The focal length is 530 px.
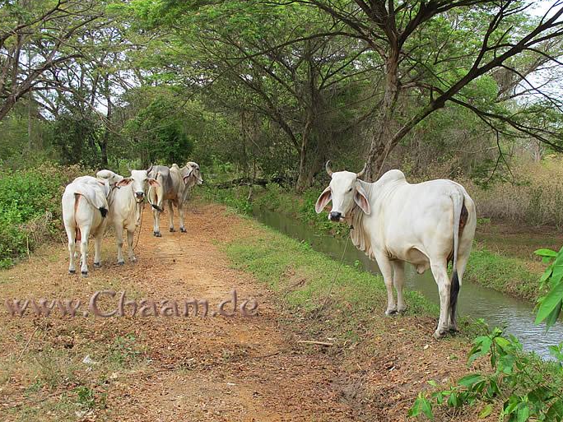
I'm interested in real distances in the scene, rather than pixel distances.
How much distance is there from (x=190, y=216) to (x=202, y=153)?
6006 millimetres

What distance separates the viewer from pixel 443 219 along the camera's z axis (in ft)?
17.1

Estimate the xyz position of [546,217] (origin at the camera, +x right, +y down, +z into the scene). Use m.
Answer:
(7.51, 0.19, 14.85)

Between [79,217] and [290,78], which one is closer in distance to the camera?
[79,217]

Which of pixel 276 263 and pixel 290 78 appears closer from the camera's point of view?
pixel 276 263

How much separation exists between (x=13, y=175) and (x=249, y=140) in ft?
33.8

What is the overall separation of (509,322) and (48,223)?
8.56 meters

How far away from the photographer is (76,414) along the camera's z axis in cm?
383

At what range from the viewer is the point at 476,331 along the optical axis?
228 inches

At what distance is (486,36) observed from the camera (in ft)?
35.6

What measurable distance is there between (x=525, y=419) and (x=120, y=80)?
15.9 m

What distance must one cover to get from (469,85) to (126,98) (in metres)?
11.5

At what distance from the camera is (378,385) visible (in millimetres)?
4907

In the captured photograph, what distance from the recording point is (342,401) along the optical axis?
189 inches

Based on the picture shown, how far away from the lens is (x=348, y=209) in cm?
636

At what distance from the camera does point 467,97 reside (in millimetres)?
13812

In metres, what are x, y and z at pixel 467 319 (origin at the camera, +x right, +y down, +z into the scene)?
(2.35, 1.37, 6.62)

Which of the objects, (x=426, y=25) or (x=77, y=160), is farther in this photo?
(x=77, y=160)

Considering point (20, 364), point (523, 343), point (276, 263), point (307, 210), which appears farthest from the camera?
point (307, 210)

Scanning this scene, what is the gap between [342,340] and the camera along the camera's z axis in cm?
606

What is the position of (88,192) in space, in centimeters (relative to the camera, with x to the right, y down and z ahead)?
(-281, -28, 773)

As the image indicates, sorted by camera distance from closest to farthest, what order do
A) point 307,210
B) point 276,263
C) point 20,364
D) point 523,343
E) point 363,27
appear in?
point 20,364 → point 523,343 → point 276,263 → point 363,27 → point 307,210

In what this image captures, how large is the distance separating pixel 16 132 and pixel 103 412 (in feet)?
77.9
